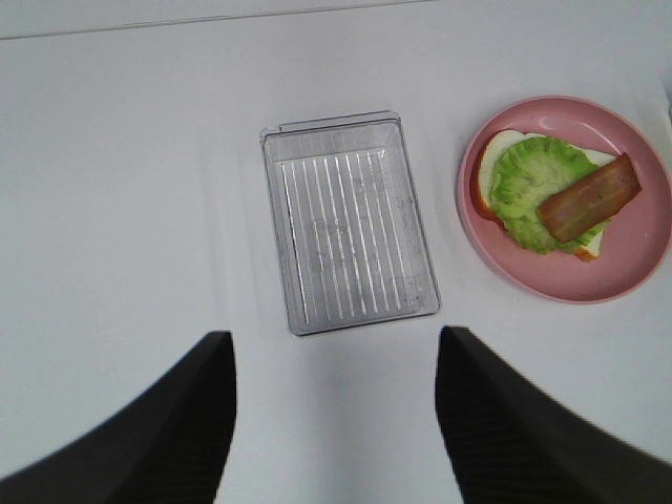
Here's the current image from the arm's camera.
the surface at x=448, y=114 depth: 54.3 centimetres
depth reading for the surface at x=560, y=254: 50.6 centimetres
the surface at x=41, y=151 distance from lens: 50.5 centimetres
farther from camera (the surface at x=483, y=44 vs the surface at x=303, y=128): the surface at x=483, y=44
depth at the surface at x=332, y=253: 49.7 centimetres
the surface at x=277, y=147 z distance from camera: 49.9 centimetres
